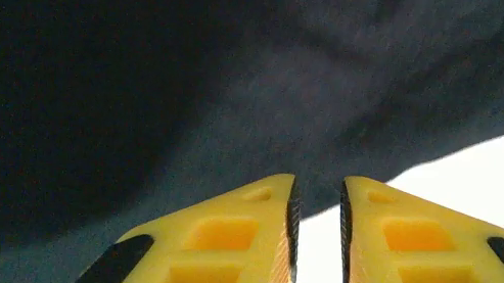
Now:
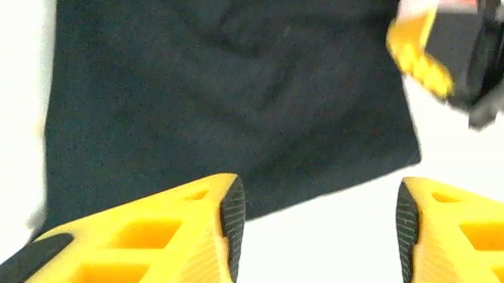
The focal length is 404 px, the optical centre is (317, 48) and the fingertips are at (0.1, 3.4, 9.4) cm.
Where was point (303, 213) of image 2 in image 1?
[428, 173]
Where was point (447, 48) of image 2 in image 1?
out of view
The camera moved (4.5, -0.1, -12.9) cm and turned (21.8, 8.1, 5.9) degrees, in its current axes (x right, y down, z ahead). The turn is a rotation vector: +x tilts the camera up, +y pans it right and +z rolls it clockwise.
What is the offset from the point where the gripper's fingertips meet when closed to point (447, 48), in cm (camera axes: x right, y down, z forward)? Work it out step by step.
Same point in image 1: out of view, so can't triangulate
Estimated depth ≈ 27.8 cm
Right of the camera = (x − centre x) × depth ÷ focal length = (447 − 317) × 27.8 ÷ 404 = 8.9 cm
Down from the camera = (y − centre y) × depth ÷ focal length = (48 − 48) × 27.8 ÷ 404 = 0.0 cm
Offset = (right, down, depth) − fingertips = (8.9, 0.0, 27.8) − (0.1, 3.4, 9.4) = (8.8, -3.4, 18.4) cm
Between the fingers? no
